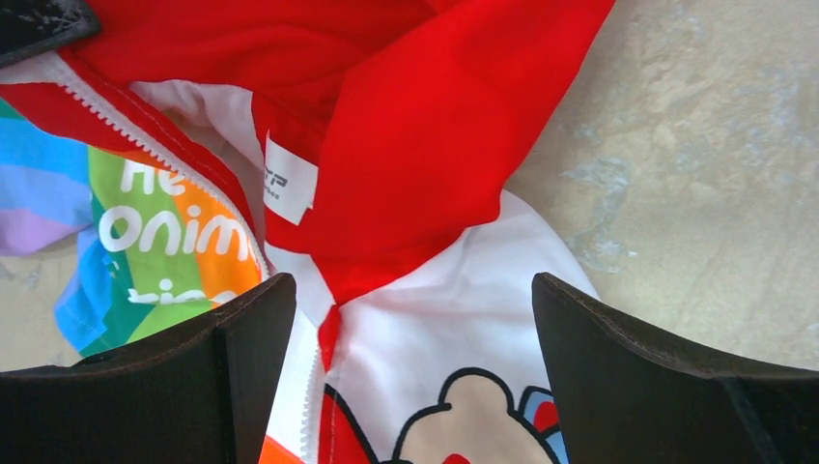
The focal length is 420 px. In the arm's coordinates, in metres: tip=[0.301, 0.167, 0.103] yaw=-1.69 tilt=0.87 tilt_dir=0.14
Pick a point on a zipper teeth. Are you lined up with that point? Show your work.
Zipper teeth: pixel (67, 76)
Going straight down, the gripper lands at: (450, 262)
Offset right in the picture ≈ -0.146 m
Offset up in the picture ≈ 0.080 m
Picture right, in the arm's axes = (cos(yaw), sin(yaw)) = (cos(-1.69), sin(-1.69)) = (-0.119, -0.993)
Picture up, in the arm's axes = (-sin(yaw), cos(yaw)) = (0.993, -0.119)
Move = offset right × picture right + offset up × picture up = -0.146 × (-0.119, -0.993) + 0.080 × (0.993, -0.119) = (0.097, 0.135) m
Goal = tip + move = (0.301, 0.167) + (0.097, 0.135) = (0.398, 0.302) m
Distance to move = √(0.097² + 0.135²) = 0.166 m
Lined up (within 0.02 m)? 0.166 ≥ 0.02, so no
